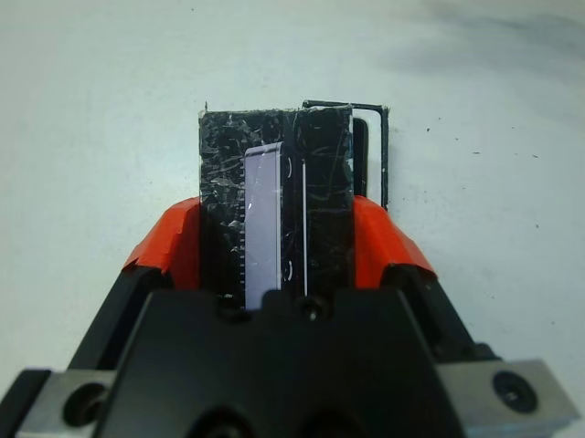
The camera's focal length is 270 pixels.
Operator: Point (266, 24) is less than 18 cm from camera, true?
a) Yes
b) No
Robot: b) No
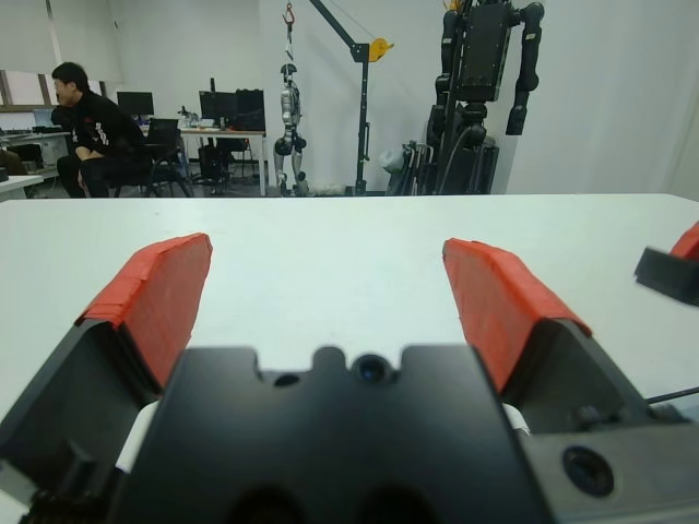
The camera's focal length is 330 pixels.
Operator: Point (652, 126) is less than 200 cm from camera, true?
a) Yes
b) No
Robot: b) No
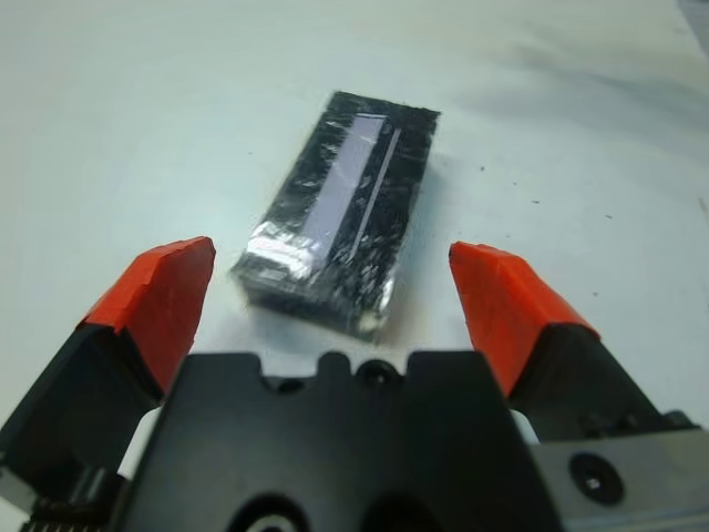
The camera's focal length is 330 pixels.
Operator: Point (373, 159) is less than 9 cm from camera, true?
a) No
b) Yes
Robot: a) No
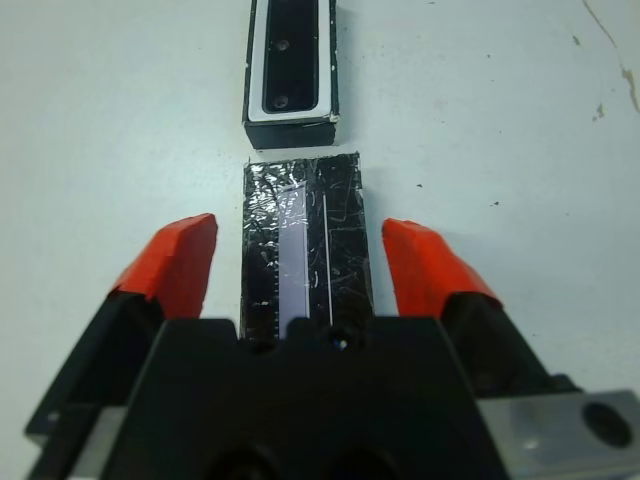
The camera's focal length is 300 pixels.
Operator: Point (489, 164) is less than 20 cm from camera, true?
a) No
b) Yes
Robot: b) Yes
